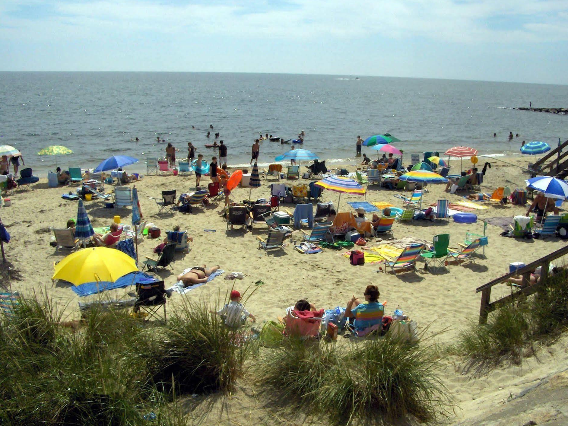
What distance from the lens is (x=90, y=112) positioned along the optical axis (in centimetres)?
5349

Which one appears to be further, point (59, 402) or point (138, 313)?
point (138, 313)

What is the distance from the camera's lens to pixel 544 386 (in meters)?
3.97

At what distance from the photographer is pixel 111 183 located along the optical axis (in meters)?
16.9

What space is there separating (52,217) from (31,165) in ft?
46.0

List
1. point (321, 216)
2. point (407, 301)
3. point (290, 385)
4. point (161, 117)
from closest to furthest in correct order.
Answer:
point (290, 385), point (407, 301), point (321, 216), point (161, 117)

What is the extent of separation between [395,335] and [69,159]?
25.5 m

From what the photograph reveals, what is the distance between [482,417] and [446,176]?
594 inches

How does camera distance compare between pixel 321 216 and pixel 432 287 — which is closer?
pixel 432 287

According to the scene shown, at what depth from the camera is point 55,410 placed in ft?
11.6

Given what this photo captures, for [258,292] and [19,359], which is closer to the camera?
[19,359]

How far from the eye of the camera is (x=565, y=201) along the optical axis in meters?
12.6

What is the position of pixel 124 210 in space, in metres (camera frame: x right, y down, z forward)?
(-4.50, -0.06, 13.17)

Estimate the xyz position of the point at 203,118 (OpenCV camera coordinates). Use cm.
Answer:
(-873, -1018, 5055)

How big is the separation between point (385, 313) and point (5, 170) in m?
15.4

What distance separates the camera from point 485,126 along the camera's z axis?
50966 mm

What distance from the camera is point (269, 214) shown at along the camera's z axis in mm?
12248

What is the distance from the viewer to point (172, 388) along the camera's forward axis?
13.5 ft

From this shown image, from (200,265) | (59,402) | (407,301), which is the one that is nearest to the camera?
(59,402)

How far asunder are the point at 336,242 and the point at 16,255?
272 inches

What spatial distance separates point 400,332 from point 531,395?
1304mm

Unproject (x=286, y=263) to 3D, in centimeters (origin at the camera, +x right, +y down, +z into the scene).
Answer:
(6, 105, 970)

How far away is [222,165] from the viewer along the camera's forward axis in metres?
19.3
